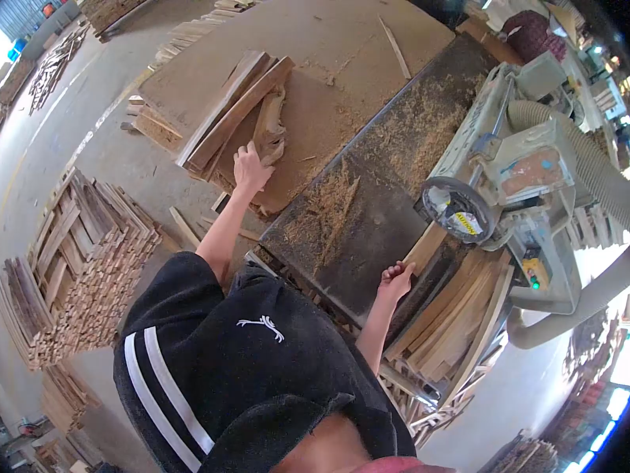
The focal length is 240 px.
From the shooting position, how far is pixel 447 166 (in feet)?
1.85

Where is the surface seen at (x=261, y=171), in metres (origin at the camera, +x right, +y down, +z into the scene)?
(-0.131, -0.159, 0.572)

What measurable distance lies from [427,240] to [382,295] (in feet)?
0.75

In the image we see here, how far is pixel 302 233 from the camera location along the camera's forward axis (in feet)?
2.10

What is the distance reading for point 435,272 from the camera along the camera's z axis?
0.63 meters

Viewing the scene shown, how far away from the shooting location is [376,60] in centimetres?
73.6

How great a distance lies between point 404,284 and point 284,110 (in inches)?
23.98

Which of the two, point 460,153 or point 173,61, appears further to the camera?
point 173,61

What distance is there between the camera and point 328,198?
0.66 meters

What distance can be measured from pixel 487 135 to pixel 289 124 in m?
0.58

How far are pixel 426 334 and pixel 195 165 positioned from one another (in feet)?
2.69

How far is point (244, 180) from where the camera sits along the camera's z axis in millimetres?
537

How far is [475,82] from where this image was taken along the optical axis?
2.487 ft

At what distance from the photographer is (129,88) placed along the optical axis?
1.25 metres

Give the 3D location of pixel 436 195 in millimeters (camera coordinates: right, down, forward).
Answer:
(341, -110, 609)

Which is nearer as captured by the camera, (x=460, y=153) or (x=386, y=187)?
(x=460, y=153)

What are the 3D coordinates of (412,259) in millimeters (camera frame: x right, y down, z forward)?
(275, 67, 643)

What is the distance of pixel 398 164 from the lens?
2.243 ft

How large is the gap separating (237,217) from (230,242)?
61 millimetres

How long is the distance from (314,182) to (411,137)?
1.195 ft
